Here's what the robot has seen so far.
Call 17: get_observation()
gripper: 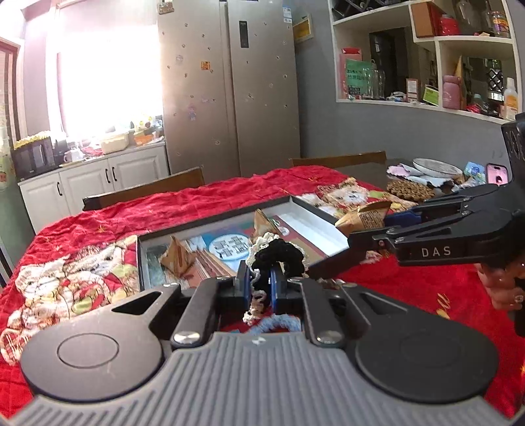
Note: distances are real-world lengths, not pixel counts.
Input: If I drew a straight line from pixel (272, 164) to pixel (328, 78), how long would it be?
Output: approx. 0.71 metres
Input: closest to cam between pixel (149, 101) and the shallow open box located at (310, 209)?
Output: the shallow open box located at (310, 209)
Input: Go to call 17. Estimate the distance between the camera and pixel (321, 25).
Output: approx. 1.24 metres
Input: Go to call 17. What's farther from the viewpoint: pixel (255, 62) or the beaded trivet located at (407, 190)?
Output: pixel (255, 62)
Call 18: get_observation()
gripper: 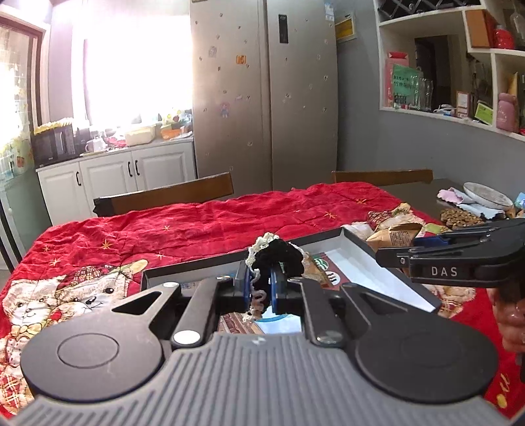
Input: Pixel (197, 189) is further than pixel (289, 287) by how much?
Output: approx. 0.64 metres
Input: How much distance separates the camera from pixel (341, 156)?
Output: approx. 1.61 metres
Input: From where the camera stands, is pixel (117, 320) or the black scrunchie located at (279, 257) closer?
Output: pixel (117, 320)
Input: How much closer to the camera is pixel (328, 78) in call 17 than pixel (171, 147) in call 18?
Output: 0.26 metres
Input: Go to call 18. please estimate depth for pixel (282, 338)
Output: approx. 0.06 metres
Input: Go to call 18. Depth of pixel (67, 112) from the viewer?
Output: approx. 1.55 metres
